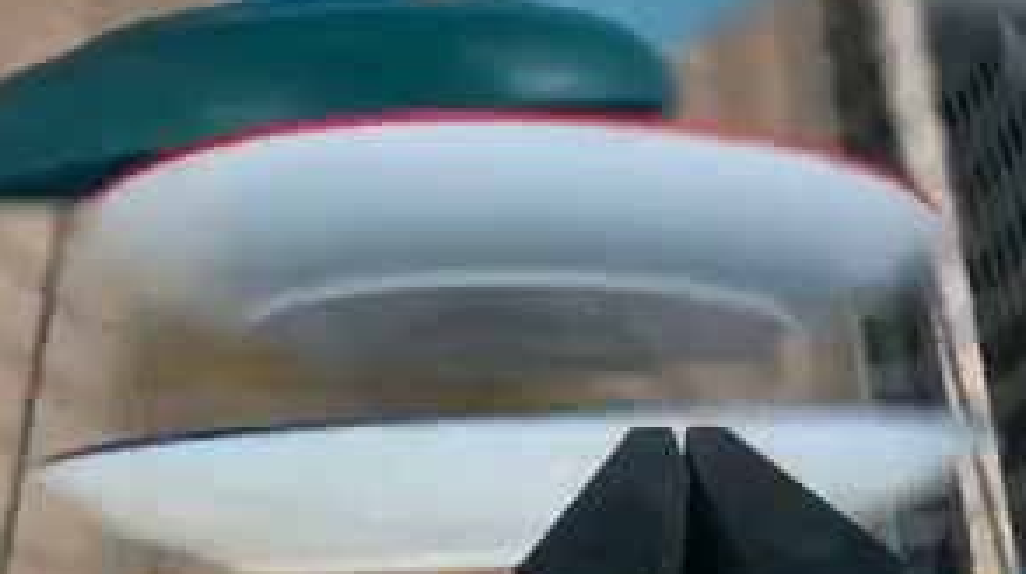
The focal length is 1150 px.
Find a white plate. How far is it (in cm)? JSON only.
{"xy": [548, 246], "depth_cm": 22.6}
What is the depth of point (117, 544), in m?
0.359
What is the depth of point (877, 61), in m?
0.469
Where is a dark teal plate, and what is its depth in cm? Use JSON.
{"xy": [222, 71], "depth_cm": 23.3}
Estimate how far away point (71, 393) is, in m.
0.383
